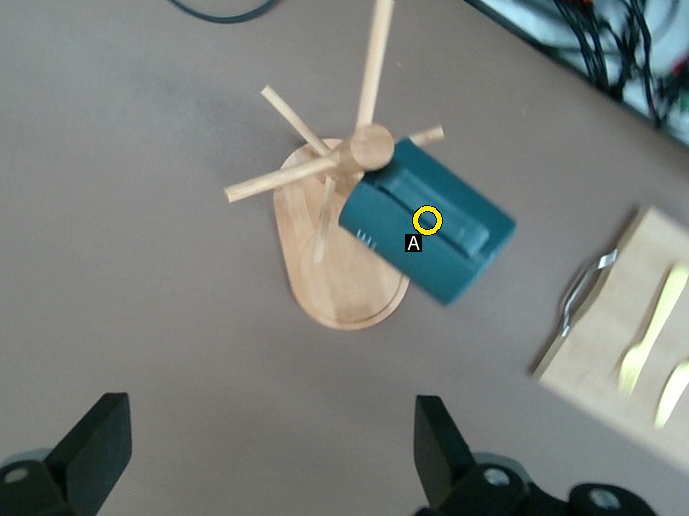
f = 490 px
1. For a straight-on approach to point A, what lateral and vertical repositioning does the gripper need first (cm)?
Right: 8.7 cm / up: 6.2 cm.
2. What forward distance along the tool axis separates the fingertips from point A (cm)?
14.1 cm.
